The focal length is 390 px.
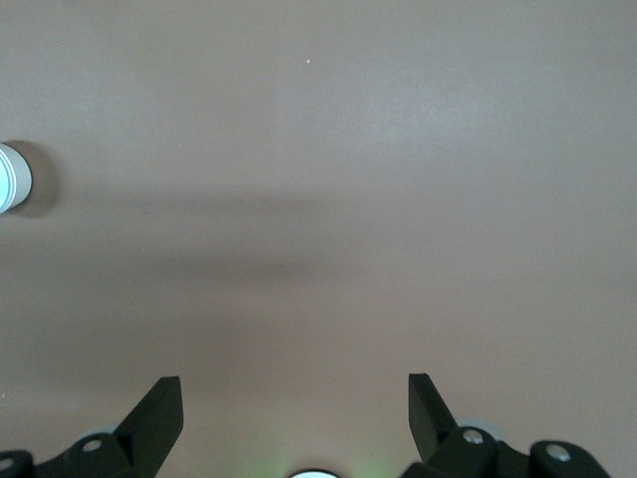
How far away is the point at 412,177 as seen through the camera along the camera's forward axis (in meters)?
0.56

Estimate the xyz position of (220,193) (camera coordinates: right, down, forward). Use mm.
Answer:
(-153, -71, 588)

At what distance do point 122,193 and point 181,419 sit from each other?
535 mm

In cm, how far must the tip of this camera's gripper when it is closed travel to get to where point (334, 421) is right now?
56.1

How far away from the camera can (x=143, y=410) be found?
122 millimetres

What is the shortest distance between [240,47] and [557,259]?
55.9cm

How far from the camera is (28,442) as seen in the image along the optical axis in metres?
0.72

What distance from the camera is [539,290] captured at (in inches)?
23.12

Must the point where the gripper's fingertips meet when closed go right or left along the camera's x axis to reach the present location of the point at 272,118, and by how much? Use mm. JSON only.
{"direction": "left", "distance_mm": 60}

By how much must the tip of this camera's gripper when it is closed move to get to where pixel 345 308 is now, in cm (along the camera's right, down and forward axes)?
(5.0, 4.8, 45.1)

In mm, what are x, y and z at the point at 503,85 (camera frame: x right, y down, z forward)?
(251, -215, 528)

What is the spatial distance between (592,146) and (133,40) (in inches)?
26.33

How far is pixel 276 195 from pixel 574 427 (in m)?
0.62

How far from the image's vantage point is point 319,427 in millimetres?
668

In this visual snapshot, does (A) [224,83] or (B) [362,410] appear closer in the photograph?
(A) [224,83]

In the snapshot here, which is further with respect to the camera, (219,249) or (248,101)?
(219,249)

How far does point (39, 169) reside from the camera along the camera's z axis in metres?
0.60

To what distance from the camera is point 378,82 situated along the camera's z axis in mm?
537

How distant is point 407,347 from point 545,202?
0.30m

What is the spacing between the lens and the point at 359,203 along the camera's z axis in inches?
22.70

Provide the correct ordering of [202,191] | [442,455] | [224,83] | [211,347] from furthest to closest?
1. [211,347]
2. [202,191]
3. [224,83]
4. [442,455]

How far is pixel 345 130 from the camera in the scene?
0.55 m

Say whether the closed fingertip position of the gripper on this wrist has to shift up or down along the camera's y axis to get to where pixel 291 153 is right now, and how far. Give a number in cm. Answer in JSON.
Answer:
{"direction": "up", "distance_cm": 18.7}

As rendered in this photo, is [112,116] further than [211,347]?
No

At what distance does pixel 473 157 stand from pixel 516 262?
0.17m

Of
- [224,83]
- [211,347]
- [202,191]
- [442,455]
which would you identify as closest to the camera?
[442,455]

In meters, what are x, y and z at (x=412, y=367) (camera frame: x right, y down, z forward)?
(0.150, 0.208, 0.629)
